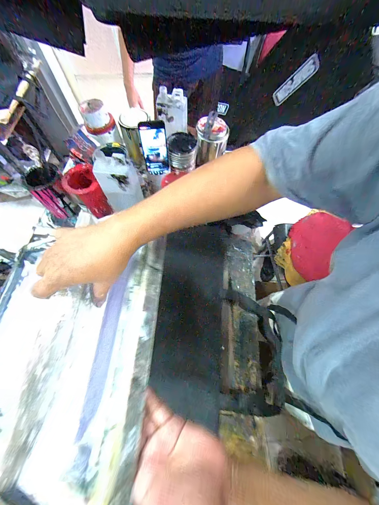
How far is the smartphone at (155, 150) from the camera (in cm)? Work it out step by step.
Edges: (150, 120), (158, 175)
Physical size across the view ≈ 17.2 cm
Size in pixels = √((158 − 150)² + (175 − 120)²) = 56 px
Focal length ≈ 190 px
Depth = focal length × physical size ÷ size in pixels = 190 × 17.2 ÷ 56 = 58.4 cm
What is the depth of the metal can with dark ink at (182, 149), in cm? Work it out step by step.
Edges: (182, 132), (182, 172)
Physical size across the view ≈ 13.8 cm
Size in pixels = 172 − 132 = 40 px
Depth = focal length × physical size ÷ size in pixels = 190 × 13.8 ÷ 40 = 65.5 cm
